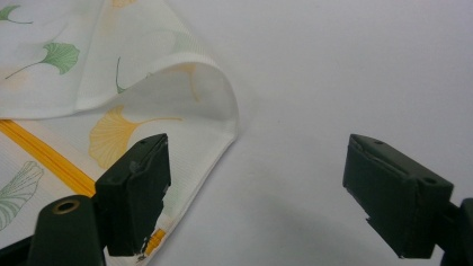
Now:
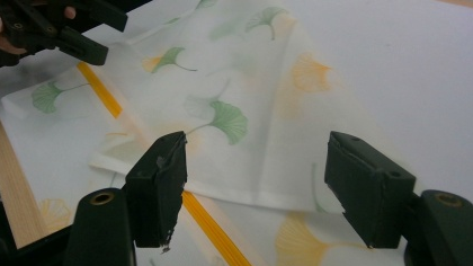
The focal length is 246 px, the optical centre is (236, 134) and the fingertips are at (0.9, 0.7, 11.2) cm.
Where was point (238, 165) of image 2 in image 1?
[65, 87]
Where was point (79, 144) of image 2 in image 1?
out of view
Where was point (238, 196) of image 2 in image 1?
[61, 111]
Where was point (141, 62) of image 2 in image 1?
out of view
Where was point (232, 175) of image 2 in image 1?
[58, 96]
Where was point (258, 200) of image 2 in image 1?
[76, 106]
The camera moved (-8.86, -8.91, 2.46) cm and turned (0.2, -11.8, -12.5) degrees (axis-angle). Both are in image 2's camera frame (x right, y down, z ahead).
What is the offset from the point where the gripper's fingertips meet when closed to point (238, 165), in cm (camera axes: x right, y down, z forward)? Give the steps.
In image 1: (65, 87)
Lens distortion: small
Corrected for the turn = (65, 87) rotated by (-0.2, 11.8, 12.5) degrees = (143, 66)
Disparity in y = 66 − 165 = -99 px
Pixels from centre = 66 − 134 = -68 px
Depth = (focal length × move down − pixels from centre × move ahead) / disparity = (246 × (-8.91) − (-68) × 2.46) / (-99) = (-2191.86 − (-167.28)) / (-99) = -2024.58 / (-99) = 20.5 cm
Right of the camera = (x − centre x) × depth / focal length = (238 − 236) × 20.5 / 246 = 0.2 cm
Down from the camera = (y − centre y) × depth / focal length = (165 − 134) × 20.5 / 246 = 2.6 cm
Offset = (right, down, depth) − fingertips = (0.2, 2.6, 20.5) − (0.9, 0.7, 11.2) = (-0.7, 1.9, 9.3) cm
Between the fingers? no
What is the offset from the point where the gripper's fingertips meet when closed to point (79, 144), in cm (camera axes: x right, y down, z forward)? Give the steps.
In image 1: out of view, so can't triangulate
Estimated depth ≈ 23.3 cm
Right of the camera = (x − centre x) × depth / focal length = (79 − 236) × 23.3 / 246 = -14.9 cm
Down from the camera = (y − centre y) × depth / focal length = (144 − 134) × 23.3 / 246 = 0.9 cm
Offset = (right, down, depth) − fingertips = (-14.9, 0.9, 23.3) − (0.9, 0.7, 11.2) = (-15.8, 0.2, 12.1) cm
Between the fingers? no
